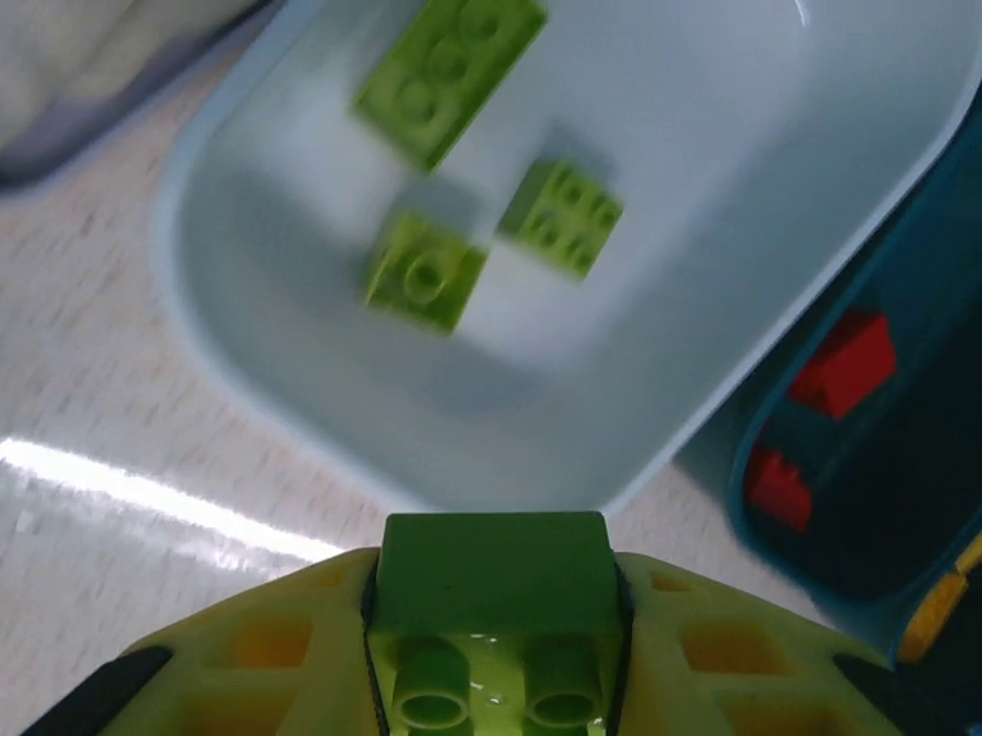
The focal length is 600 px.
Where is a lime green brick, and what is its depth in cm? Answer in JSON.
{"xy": [427, 91], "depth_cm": 18.1}
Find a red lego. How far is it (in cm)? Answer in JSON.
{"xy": [853, 361], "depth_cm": 26.0}
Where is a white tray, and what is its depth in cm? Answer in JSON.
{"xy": [758, 131], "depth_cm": 23.7}
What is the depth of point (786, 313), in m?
0.194
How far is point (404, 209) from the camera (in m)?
0.203
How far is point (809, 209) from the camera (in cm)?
21.3
